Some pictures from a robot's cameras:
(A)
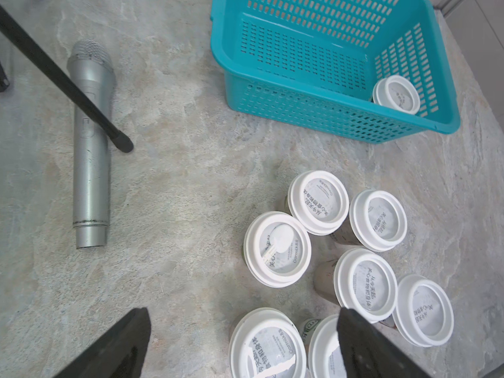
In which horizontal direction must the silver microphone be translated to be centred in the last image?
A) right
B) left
A
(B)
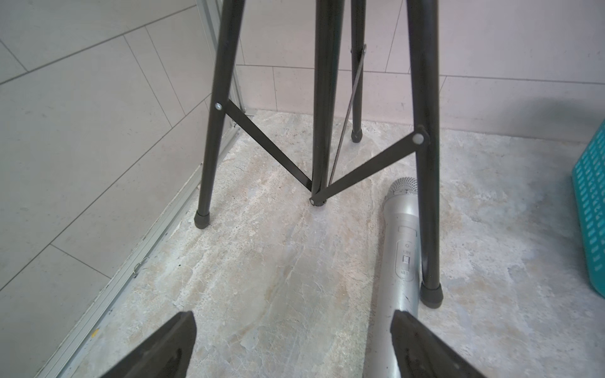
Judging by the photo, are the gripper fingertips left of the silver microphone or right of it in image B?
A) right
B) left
B
